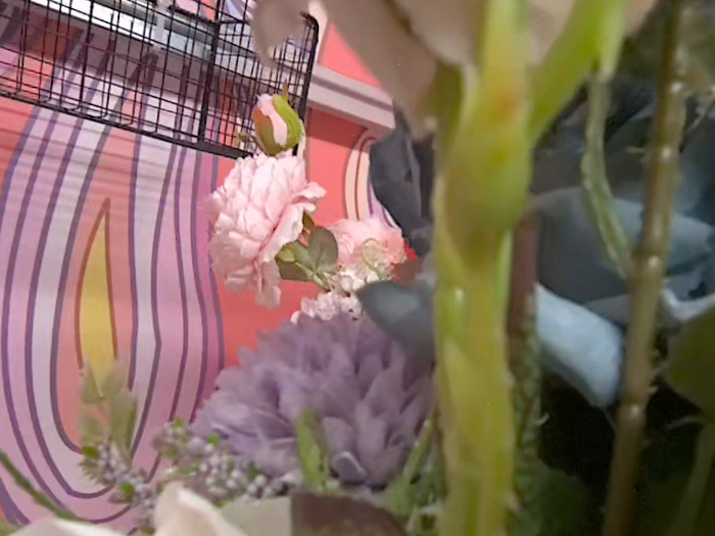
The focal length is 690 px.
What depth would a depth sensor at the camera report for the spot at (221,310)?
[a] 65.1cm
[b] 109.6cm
[a]

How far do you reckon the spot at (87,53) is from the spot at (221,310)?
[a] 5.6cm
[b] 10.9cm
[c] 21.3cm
[c]

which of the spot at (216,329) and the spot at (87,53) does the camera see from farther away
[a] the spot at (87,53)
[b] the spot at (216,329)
[b]

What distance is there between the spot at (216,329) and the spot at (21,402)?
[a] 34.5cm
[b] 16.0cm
[b]

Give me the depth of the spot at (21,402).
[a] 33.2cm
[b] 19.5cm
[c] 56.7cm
[c]

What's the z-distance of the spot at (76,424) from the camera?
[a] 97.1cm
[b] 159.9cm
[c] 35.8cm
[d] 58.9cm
[d]

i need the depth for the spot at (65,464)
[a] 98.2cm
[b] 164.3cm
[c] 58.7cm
[c]

